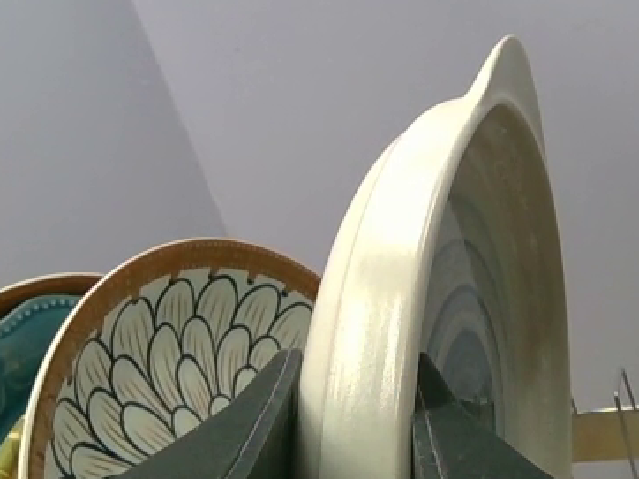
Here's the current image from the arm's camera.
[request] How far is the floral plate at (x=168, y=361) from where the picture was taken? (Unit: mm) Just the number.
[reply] 283
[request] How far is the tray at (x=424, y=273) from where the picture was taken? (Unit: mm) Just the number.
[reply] 112
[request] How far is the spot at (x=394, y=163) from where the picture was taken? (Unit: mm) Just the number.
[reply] 131
